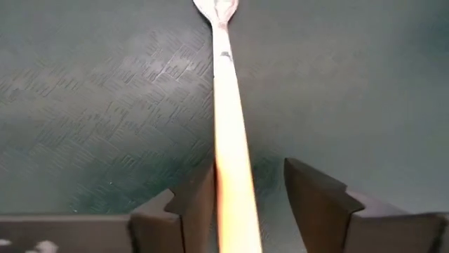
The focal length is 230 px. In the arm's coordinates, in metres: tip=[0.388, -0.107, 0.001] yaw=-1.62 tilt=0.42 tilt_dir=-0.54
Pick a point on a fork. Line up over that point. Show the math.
Fork: pixel (228, 133)
Where the gripper would land: (247, 168)
Gap right in the image ≈ -0.011 m
Gap up in the image ≈ 0.017 m
Image right, in the arm's axes = (cos(yaw), sin(yaw)) = (cos(-1.62), sin(-1.62)) = (-0.049, -0.999)
Image up, in the arm's axes = (-sin(yaw), cos(yaw)) = (0.999, -0.049)
Move = gap right * image right + gap up * image up = -0.011 * (-0.049, -0.999) + 0.017 * (0.999, -0.049) = (0.018, 0.010) m
Target = tip + move = (0.388, -0.107) + (0.018, 0.010) = (0.406, -0.097) m
Distance to move = sqrt(0.018^2 + 0.010^2) = 0.021 m
Lined up before the move (within 0.02 m)? 0.021 >= 0.02, so no
